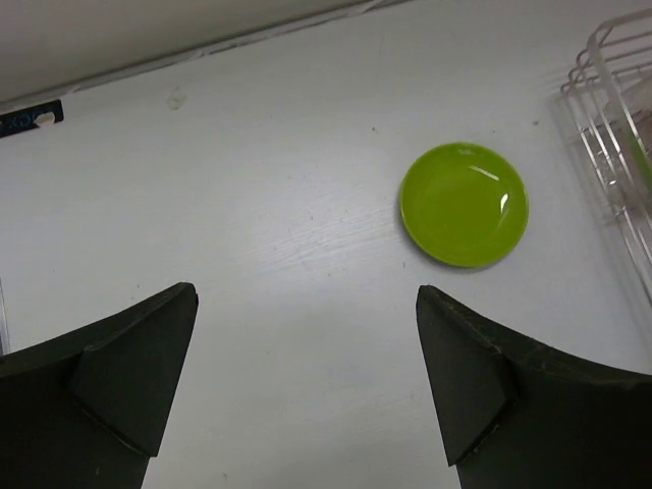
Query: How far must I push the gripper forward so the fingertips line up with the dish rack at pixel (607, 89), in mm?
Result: 312 mm
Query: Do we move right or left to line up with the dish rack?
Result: right
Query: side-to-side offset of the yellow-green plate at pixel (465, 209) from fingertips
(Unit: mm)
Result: right 181 mm
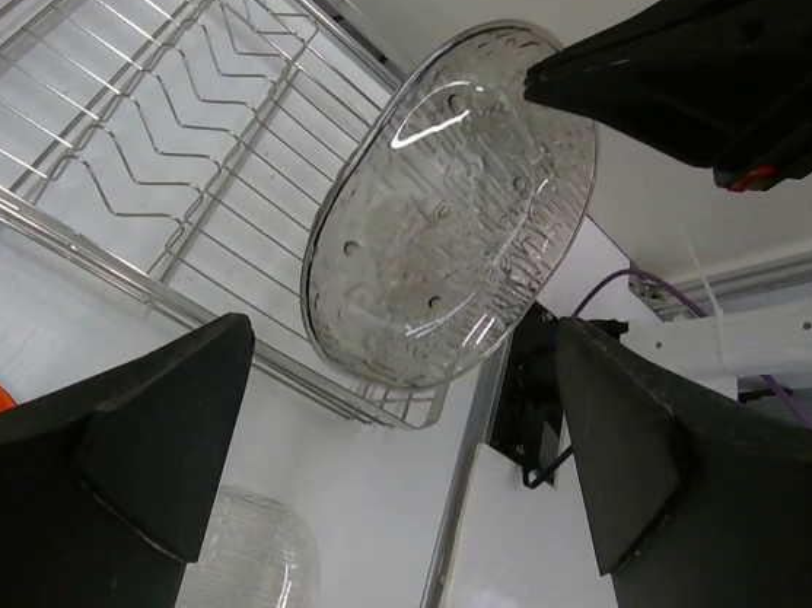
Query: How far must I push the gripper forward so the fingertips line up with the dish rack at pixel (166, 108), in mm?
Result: 320 mm
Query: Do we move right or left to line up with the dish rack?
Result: left
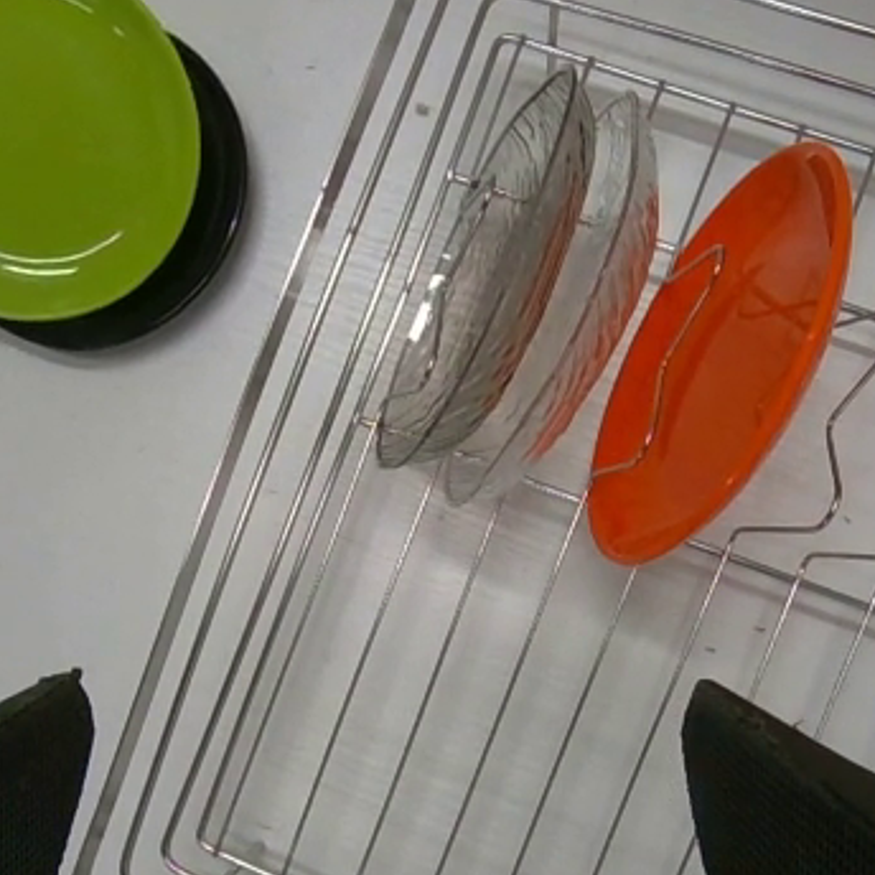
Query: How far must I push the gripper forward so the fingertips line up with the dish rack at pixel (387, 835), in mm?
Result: 112 mm
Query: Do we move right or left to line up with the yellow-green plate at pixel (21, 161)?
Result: left
